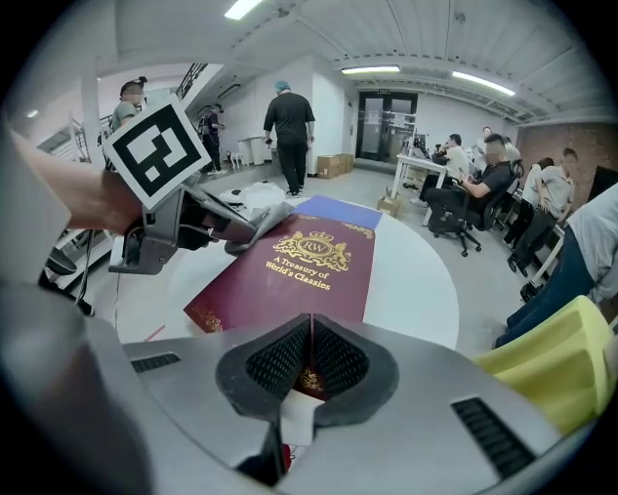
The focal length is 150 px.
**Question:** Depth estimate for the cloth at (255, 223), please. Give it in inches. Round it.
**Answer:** About 9 in

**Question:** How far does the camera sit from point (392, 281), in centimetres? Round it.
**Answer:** About 21 cm

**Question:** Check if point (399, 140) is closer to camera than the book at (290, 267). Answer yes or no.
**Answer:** No

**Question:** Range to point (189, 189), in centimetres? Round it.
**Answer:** About 11 cm

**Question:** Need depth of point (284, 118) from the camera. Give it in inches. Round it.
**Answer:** About 62 in

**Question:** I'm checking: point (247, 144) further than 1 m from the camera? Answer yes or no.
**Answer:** Yes

